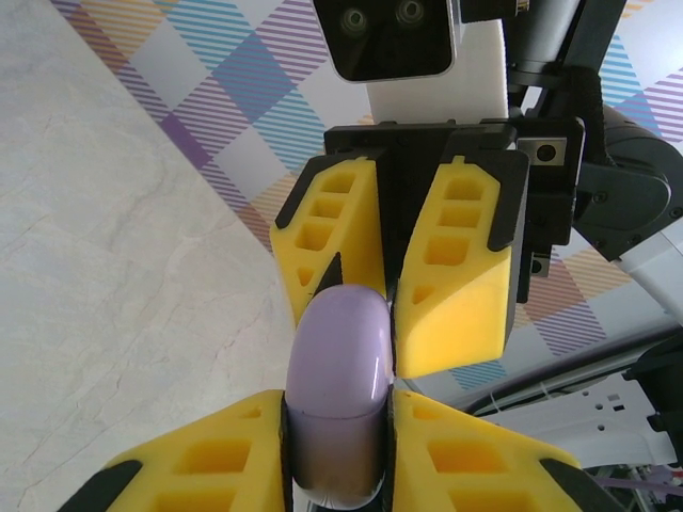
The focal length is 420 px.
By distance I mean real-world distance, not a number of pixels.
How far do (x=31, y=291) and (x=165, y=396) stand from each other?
141 mm

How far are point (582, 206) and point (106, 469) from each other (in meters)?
0.23

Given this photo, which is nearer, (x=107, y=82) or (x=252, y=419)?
(x=252, y=419)

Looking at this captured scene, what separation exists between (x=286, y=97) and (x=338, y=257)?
1.736 feet

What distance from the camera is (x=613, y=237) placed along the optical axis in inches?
8.97

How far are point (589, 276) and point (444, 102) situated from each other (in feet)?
2.01

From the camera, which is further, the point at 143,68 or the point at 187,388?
the point at 143,68

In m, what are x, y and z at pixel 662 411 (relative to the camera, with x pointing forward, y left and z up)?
(0.342, -0.269, -0.127)

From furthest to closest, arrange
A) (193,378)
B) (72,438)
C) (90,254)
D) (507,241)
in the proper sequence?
1. (193,378)
2. (90,254)
3. (72,438)
4. (507,241)

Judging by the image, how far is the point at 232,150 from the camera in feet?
2.10

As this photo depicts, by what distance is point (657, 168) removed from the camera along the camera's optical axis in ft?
0.68

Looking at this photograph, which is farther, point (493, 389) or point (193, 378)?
point (493, 389)

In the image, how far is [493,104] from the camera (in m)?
0.15

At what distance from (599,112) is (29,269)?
404 mm

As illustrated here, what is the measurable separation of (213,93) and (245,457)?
0.62 m

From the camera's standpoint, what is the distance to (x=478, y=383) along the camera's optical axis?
788mm

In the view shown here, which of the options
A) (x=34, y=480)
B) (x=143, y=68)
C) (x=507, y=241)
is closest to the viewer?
(x=507, y=241)

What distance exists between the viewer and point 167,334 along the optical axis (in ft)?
1.36

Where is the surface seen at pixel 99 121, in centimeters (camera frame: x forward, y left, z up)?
(47.7, 27.1, 15.7)

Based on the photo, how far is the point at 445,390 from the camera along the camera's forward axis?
0.81 m

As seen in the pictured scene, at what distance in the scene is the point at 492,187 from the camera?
0.12 m

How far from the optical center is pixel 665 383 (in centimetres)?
34.8

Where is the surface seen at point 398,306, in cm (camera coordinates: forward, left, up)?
(9.8, -1.5, -1.2)
